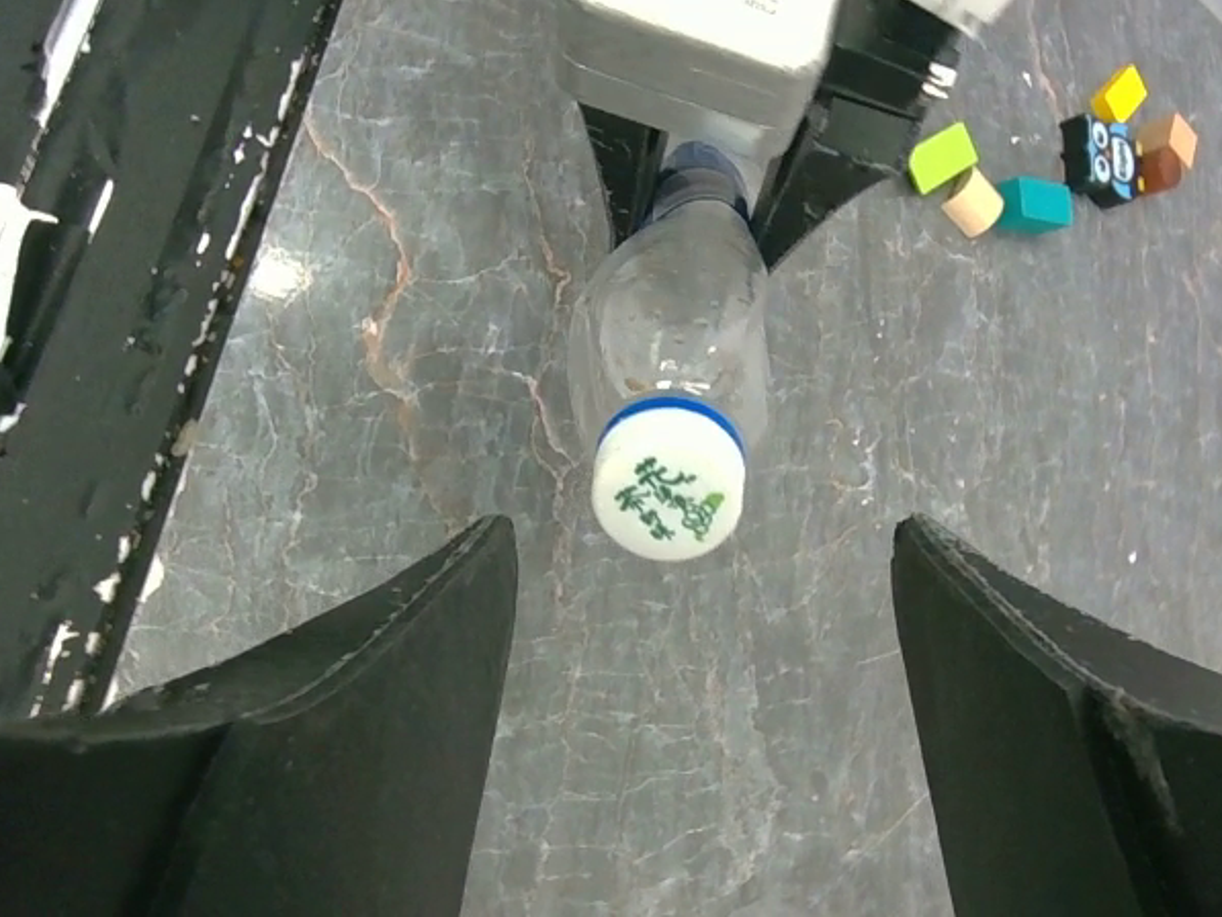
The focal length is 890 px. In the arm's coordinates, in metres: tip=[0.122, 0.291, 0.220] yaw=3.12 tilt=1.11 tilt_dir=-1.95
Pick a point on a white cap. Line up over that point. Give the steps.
White cap: at (672, 467)
Going straight down, the gripper lands at: (620, 527)
Gap right in the picture ≈ 0.006 m
Gap up in the picture ≈ 0.012 m
Picture right, in the arm's axes = (cos(yaw), sin(yaw)) = (cos(3.12), sin(3.12)) = (-1.000, 0.022)
Picture up, in the arm's axes = (-sin(yaw), cos(yaw)) = (-0.022, -1.000)
Move = gap right × picture right + gap up × picture up = 0.006 × (-1.000, 0.022) + 0.012 × (-0.022, -1.000) = (-0.006, -0.012) m
Goal = tip + move = (0.122, 0.291) + (-0.006, -0.012) = (0.116, 0.279) m
Distance to move = √((-0.006)² + (-0.012)²) = 0.013 m
Lined up already (within 0.02 m)? 0.013 < 0.02, so yes
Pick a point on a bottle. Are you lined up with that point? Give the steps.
Bottle: at (666, 332)
Going straight down, the gripper lands at: (620, 527)
Gap right in the picture ≈ 0.020 m
Gap up in the picture ≈ 0.044 m
Picture right, in the arm's axes = (cos(yaw), sin(yaw)) = (cos(3.12), sin(3.12)) = (-1.000, 0.022)
Picture up, in the arm's axes = (-sin(yaw), cos(yaw)) = (-0.022, -1.000)
Move = gap right × picture right + gap up × picture up = 0.020 × (-1.000, 0.022) + 0.044 × (-0.022, -1.000) = (-0.021, -0.044) m
Goal = tip + move = (0.122, 0.291) + (-0.021, -0.044) = (0.101, 0.247) m
Distance to move = √((-0.021)² + (-0.044)²) = 0.049 m
Lined up (within 0.02 m)? 0.049 ≥ 0.02, so no
